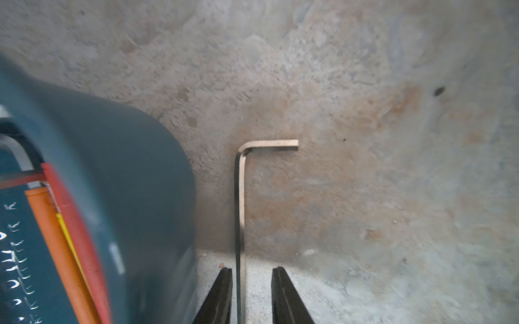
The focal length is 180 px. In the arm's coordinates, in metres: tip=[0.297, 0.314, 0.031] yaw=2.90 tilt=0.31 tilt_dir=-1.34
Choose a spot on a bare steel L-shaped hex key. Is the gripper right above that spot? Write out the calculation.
Bare steel L-shaped hex key: pixel (239, 209)
Spot straight below the gripper: (257, 256)
Offset right in the image ≈ -0.010 m
Offset up in the image ≈ 0.026 m
Image right, in the arm's axes = (cos(yaw), sin(yaw)) = (cos(2.90), sin(2.90)) = (-0.971, 0.239)
Image up, in the arm's axes = (-sin(yaw), cos(yaw)) = (-0.239, -0.971)
Move = offset right · image right + offset up · image up = -0.010 · (-0.971, 0.239) + 0.026 · (-0.239, -0.971) = (0.003, -0.028) m
New position = tip + move = (0.297, 0.314) + (0.003, -0.028) = (0.300, 0.286) m
Length of the move = √(0.003² + (-0.028)²) = 0.028 m
Lined up (within 0.02 m)? 0.028 ≥ 0.02, so no
